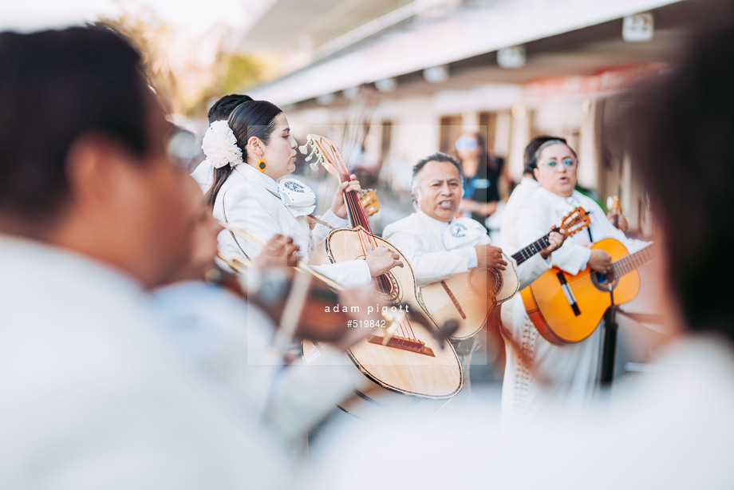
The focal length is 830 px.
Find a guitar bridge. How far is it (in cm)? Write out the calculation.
Pixel: (403, 344)
Opposite edges: (368, 337), (432, 350)
Size in the image = sqrt((432 - 368)**2 + (350 - 337)**2) = 65 px
Real size ~ 22.7 cm
Distance from the camera = focal length * real size / size in the image = 830 * 22.7 / 65 = 289.9 cm
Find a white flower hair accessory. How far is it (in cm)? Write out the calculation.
Pixel: (221, 145)
Opposite edges: (213, 122), (232, 166)
Size in the image = sqrt((232 - 213)**2 + (166 - 122)**2) = 48 px
Real size ~ 15.9 cm
Distance from the camera = focal length * real size / size in the image = 830 * 15.9 / 48 = 274.9 cm
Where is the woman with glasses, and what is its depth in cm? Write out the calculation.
Pixel: (530, 349)
Opposite edges: (540, 413), (569, 148)
Size in the image = sqrt((569 - 540)**2 + (413 - 148)**2) = 267 px
Real size ~ 122.4 cm
Distance from the camera = focal length * real size / size in the image = 830 * 122.4 / 267 = 380.5 cm
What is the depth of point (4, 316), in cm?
163.1
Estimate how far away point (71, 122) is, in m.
1.75
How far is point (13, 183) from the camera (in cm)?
173.8
